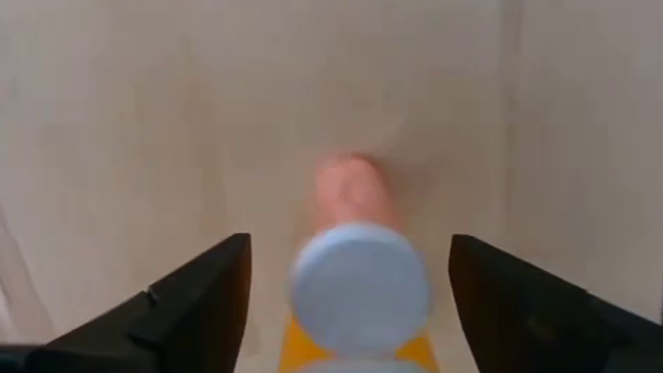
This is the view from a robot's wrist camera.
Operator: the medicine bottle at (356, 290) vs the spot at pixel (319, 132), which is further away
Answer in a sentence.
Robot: Ranking the medicine bottle at (356, 290) and the spot at pixel (319, 132) by depth, the farther comes out as the spot at pixel (319, 132).
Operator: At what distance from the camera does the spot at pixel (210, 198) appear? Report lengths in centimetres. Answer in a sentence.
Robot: Along the camera's viewing axis, the spot at pixel (210, 198) is 15.3 cm out.
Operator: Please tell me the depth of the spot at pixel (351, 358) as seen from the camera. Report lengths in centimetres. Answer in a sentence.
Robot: The distance between the camera and the spot at pixel (351, 358) comes out to 9.5 cm.
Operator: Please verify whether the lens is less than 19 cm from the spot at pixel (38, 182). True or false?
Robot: True.
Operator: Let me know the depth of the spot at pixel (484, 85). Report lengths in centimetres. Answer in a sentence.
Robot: The depth of the spot at pixel (484, 85) is 14.1 cm.
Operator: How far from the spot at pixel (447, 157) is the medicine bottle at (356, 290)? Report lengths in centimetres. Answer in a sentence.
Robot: A straight line from the medicine bottle at (356, 290) to the spot at pixel (447, 157) would be 7.3 cm long.
